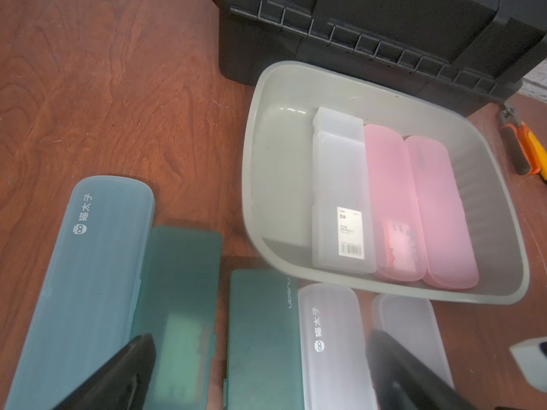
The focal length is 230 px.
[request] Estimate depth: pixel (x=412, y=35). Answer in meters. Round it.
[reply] approx. 0.27 meters
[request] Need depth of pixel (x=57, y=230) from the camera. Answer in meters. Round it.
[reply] approx. 0.22 meters
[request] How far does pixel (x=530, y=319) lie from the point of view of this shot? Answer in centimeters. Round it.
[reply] approx. 33 centimeters
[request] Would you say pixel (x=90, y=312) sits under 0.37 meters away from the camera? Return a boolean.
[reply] true
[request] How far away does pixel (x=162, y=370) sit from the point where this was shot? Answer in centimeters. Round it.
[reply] approx. 18 centimeters
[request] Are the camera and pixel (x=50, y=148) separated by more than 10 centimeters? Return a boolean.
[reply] true
